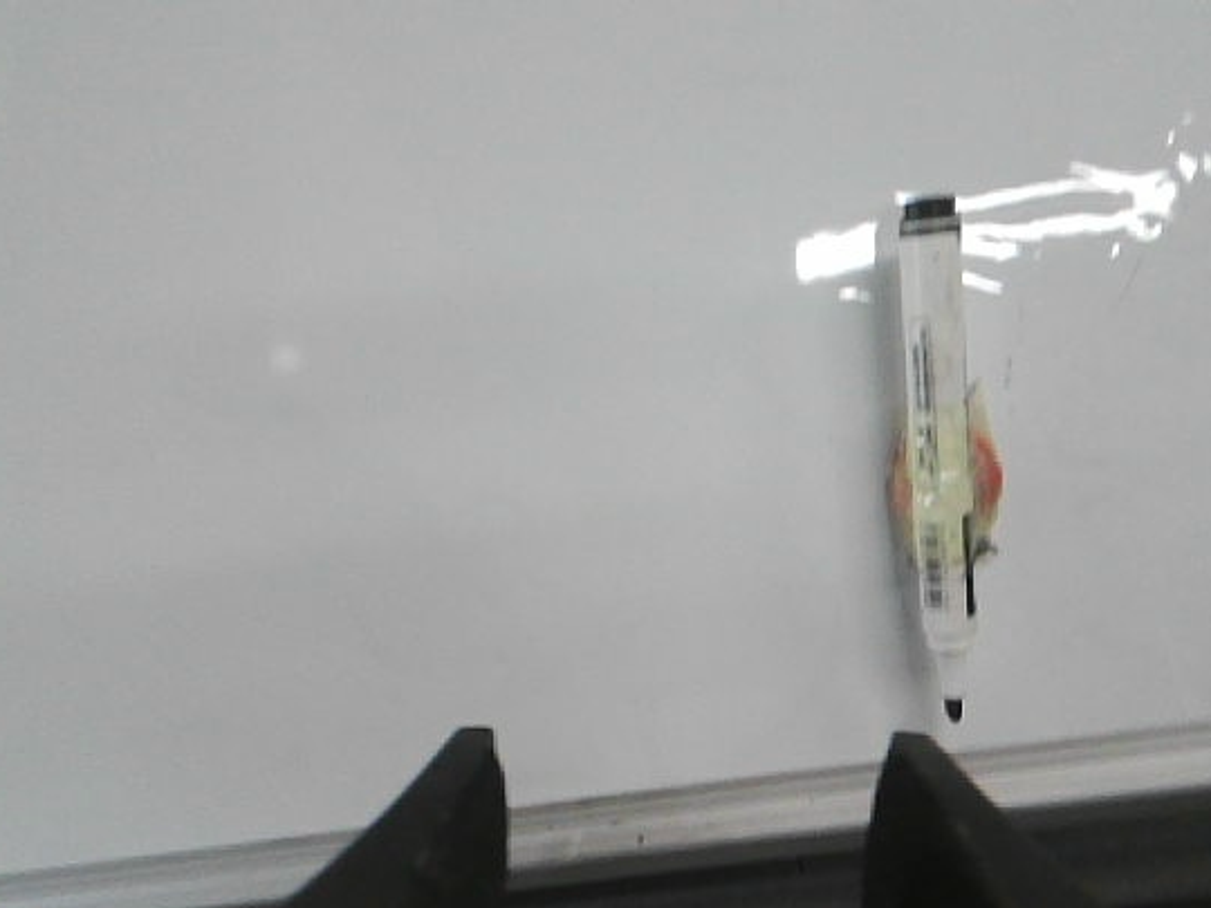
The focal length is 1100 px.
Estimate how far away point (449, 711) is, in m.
0.325
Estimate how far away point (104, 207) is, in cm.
30.3
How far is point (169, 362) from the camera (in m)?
0.310
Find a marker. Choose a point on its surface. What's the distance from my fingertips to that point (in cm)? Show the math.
Where the fingertips would meet: pixel (685, 807), depth ≈ 11.6 cm
Marker: pixel (929, 234), depth ≈ 27.2 cm
Ahead = object depth - fingertip depth = 27.2 - 11.6 = 15.6 cm
Right of the fingertips ≈ 5.9 cm
Down from the fingertips ≈ -9.7 cm
Distance = sqrt(ahead^2 + right^2 + down^2) = sqrt(15.6^2 + 5.9^2 + (-9.7)^2) = 19.3 cm
